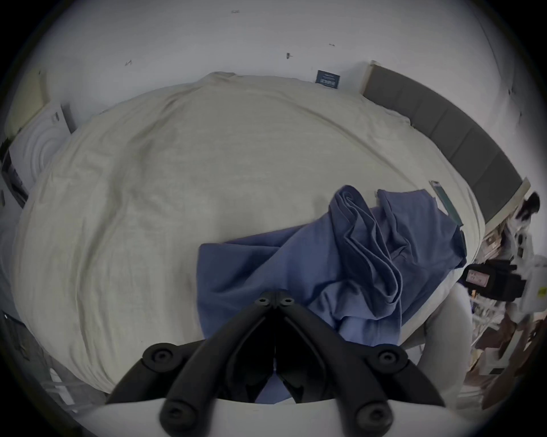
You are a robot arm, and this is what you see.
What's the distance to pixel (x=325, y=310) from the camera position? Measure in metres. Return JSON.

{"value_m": 0.127}

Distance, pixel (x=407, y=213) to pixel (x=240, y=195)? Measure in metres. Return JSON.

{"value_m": 0.267}

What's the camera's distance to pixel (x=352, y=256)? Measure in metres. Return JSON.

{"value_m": 0.152}

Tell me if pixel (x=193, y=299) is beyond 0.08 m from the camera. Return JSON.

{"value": true}

